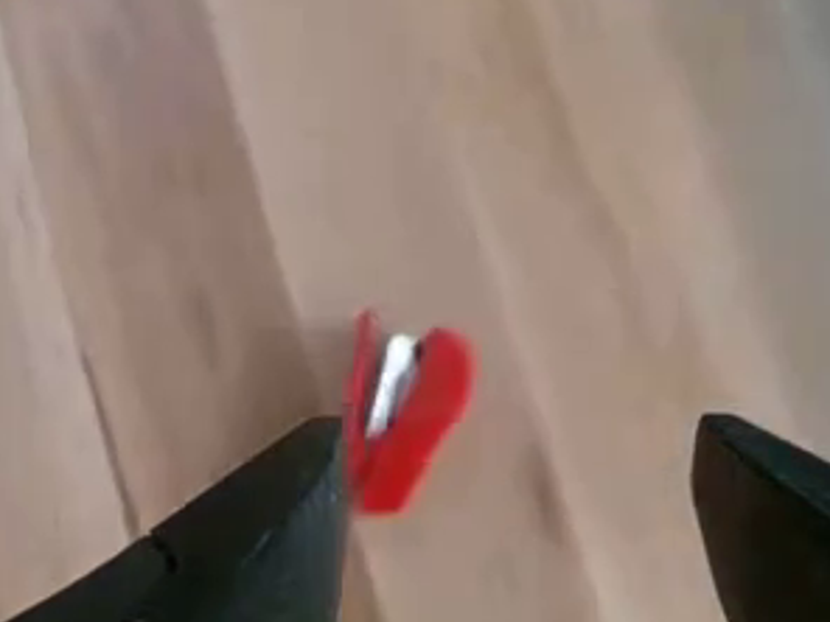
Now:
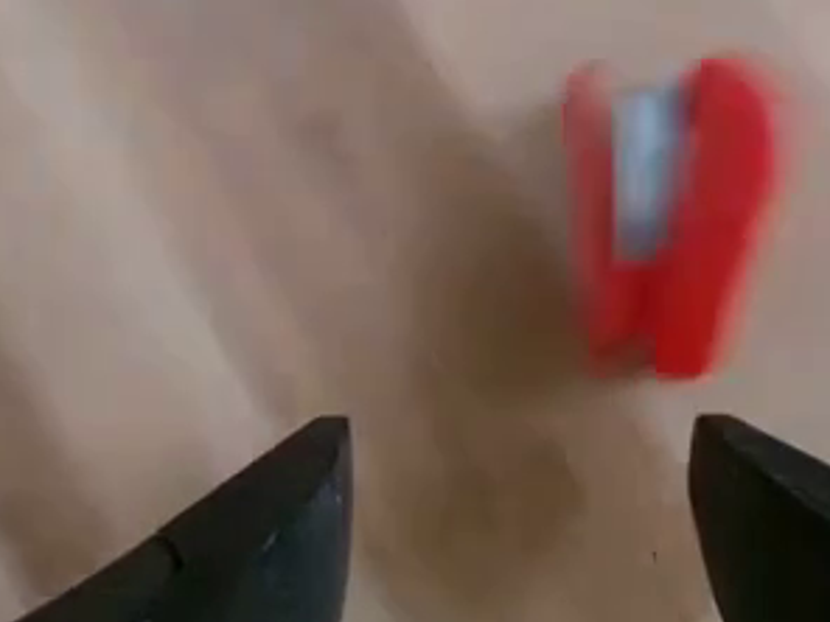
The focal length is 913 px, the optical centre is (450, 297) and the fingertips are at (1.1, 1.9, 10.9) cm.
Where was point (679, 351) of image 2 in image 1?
[386, 497]
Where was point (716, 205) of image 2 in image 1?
[423, 416]
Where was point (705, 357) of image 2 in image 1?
[401, 503]
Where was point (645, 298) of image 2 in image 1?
[370, 464]
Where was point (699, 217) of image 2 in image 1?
[410, 421]
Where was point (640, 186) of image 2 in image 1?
[385, 393]
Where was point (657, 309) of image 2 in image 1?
[376, 472]
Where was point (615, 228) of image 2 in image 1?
[370, 414]
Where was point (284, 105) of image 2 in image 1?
[178, 276]
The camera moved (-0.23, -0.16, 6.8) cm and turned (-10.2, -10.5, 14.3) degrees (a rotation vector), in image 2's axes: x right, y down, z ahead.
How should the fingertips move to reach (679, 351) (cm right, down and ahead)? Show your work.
Match in image 1: (386, 497)
Lens distortion: small
With the camera's turn undone = (386, 497) rotated by (10.2, 10.5, -14.3) degrees = (583, 322)
Shift in x = 583 - 679 = -96 px
Pixels from centre = 583 - 450 = 133 px
Depth = (focal length * move right - pixels from centre * move ahead) / shift = (913 * (-0.23) - 133 * 6.8) / (-96) = (-209.99 - 904.4) / (-96) = -1114.39 / (-96) = 11.6 cm
Right of the camera = (x - centre x) * depth / focal length = (679 - 450) * 11.6 / 913 = 2.9 cm
Down from the camera = (y - centre y) * depth / focal length = (351 - 297) * 11.6 / 913 = 0.7 cm
Offset = (right, down, depth) - fingertips = (2.9, 0.7, 11.6) - (1.1, 1.9, 10.9) = (1.8, -1.2, 0.7) cm
Is that point where the fingertips would close? maybe
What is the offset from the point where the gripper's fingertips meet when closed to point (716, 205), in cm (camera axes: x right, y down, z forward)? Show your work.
Match in image 1: (423, 416)
Lens distortion: small
With the camera's turn undone = (423, 416) rotated by (10.2, 10.5, -14.3) degrees = (600, 236)
Shift in x = 600 - 716 = -116 px
Pixels from centre = 600 - 450 = 150 px
Depth = (focal length * move right - pixels from centre * move ahead) / shift = (913 * (-0.23) - 150 * 6.8) / (-116) = (-209.99 - 1020) / (-116) = -1229.99 / (-116) = 10.6 cm
Right of the camera = (x - centre x) * depth / focal length = (716 - 450) * 10.6 / 913 = 3.1 cm
Down from the camera = (y - centre y) * depth / focal length = (205 - 297) * 10.6 / 913 = -1.1 cm
Offset = (right, down, depth) - fingertips = (3.1, -1.1, 10.6) - (1.1, 1.9, 10.9) = (2.0, -3.0, -0.3) cm
Is that point where the fingertips would close? no
